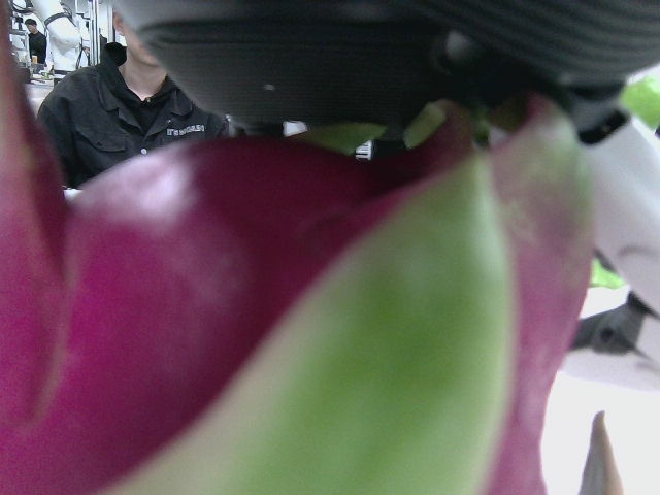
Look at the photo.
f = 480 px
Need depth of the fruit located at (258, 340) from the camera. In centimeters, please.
7.7
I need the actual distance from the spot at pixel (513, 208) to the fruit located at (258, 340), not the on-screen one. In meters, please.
0.055
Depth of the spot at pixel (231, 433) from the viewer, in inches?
3.3
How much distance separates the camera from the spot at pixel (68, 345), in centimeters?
7.7
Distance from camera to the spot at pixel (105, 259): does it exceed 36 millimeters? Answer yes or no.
yes
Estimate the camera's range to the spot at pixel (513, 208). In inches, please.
3.7
